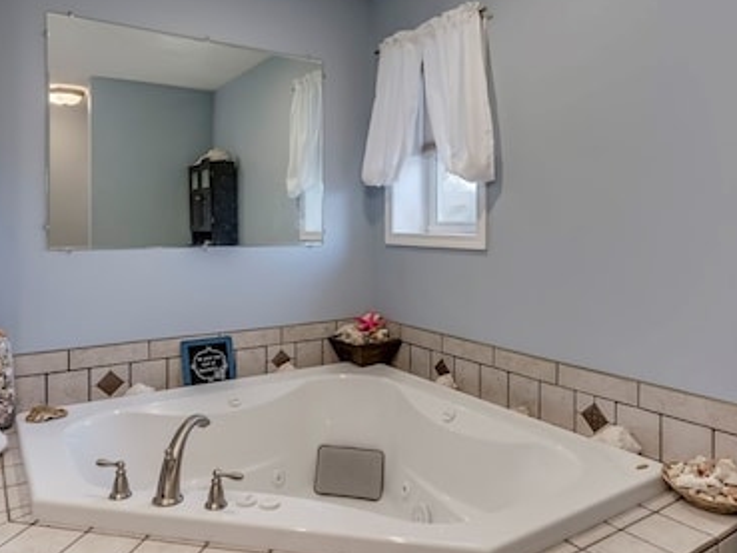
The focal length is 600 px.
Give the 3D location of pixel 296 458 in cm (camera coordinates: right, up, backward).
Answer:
(-31, -77, -260)

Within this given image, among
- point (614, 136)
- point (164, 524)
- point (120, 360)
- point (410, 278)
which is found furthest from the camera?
point (410, 278)

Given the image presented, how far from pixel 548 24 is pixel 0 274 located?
7.27 feet

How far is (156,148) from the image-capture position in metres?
2.45

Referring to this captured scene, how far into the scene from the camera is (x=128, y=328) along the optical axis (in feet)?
8.03

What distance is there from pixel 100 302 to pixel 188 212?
1.69ft

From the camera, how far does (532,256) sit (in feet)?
7.46

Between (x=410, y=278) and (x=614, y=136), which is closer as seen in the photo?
(x=614, y=136)

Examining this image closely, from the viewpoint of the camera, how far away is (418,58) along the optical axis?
2633 millimetres

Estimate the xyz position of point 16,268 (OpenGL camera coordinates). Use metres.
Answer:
(-1.32, 0.03, -2.20)

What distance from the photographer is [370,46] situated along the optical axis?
118 inches

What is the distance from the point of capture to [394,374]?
2.77 m

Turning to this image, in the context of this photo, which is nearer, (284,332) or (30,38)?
(30,38)

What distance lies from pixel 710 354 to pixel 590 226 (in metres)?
0.54

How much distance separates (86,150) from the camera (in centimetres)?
230

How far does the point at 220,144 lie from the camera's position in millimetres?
2600

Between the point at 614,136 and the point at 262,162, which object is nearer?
the point at 614,136

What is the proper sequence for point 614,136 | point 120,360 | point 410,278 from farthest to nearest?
point 410,278, point 120,360, point 614,136

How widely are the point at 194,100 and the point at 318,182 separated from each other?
2.30ft

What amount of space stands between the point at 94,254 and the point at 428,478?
159cm

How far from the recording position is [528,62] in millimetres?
2221

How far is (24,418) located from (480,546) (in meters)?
1.64

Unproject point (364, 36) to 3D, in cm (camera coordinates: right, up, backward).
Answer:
(-2, 124, -298)
